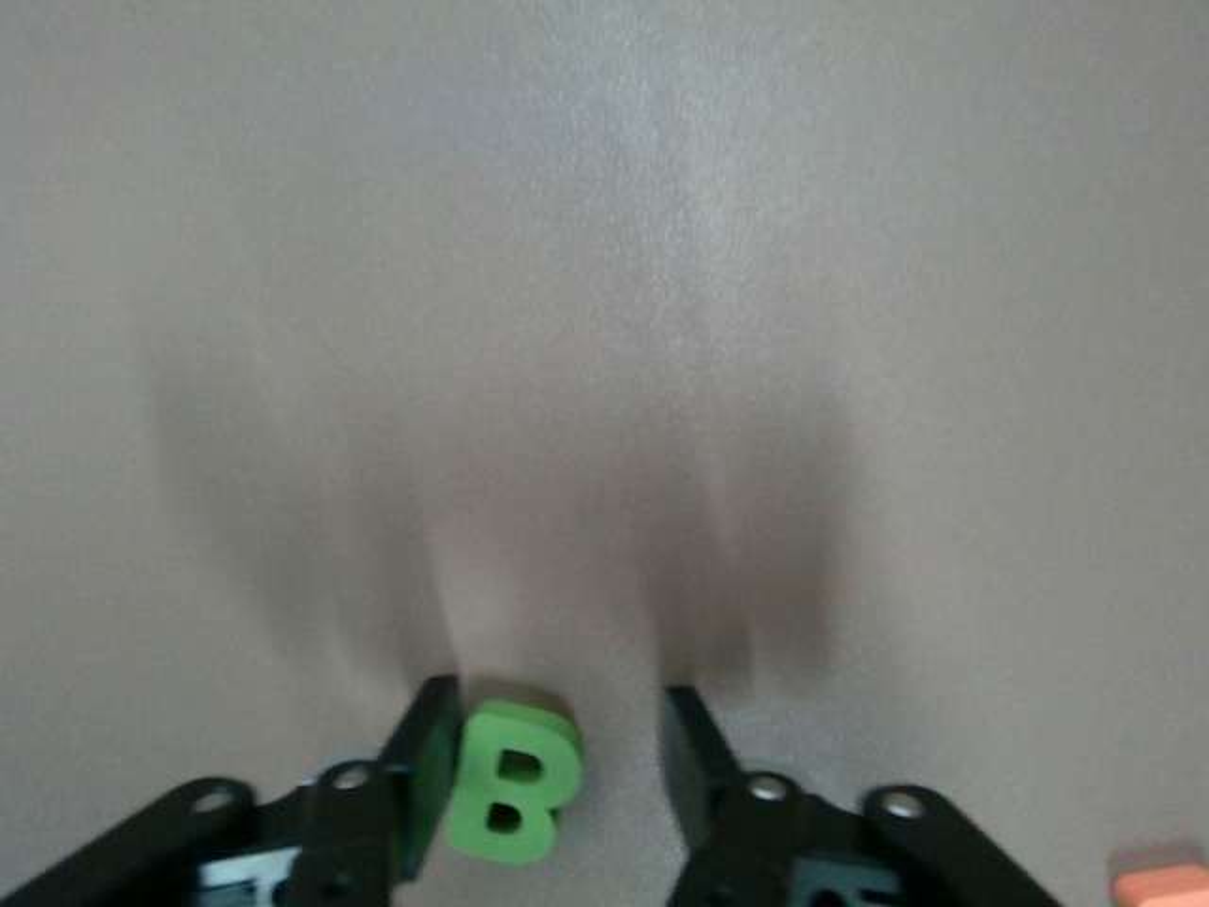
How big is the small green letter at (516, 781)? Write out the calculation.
Physical span ≈ 3.2 cm
Edges: (502, 860), (531, 707)
Span in the image = √((531 - 502)² + (860 - 707)²) = 156 px
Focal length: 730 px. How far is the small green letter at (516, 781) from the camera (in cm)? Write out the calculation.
Depth = focal length × physical span / span in the image = 730 × 3.2 / 156 = 15.0 cm
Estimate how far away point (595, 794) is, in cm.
15.5
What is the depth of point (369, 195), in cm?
14.4
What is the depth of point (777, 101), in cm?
13.8
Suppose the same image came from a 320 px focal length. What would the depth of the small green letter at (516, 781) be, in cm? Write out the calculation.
Depth = focal length × physical span / span in the image = 320 × 3.2 / 156 = 6.6 cm
